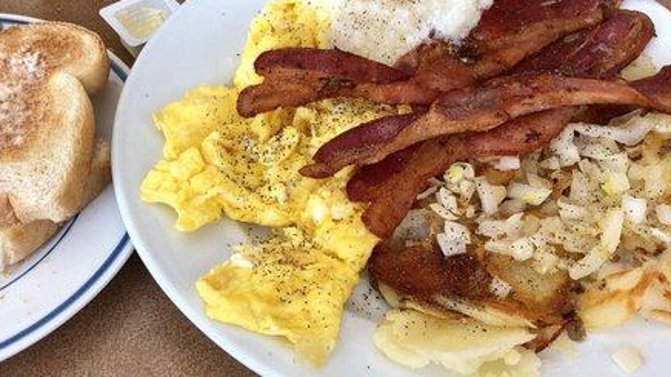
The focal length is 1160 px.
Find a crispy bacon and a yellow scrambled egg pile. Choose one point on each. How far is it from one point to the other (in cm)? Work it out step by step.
Crispy bacon: at (437, 60), depth ≈ 45.6 cm
Yellow scrambled egg pile: at (268, 194), depth ≈ 43.1 cm
Offset across the image ≈ 8.5 cm
Depth offset = 45.6 - 43.1 = 2.5 cm
Distance = sqrt(offset across the image^2 + depth offset^2) = sqrt(8.5^2 + 2.5^2) = 8.9 cm
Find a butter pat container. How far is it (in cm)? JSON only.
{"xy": [139, 16], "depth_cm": 52.4}
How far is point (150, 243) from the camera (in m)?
0.411
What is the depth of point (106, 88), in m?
0.493
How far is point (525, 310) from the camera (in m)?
0.398
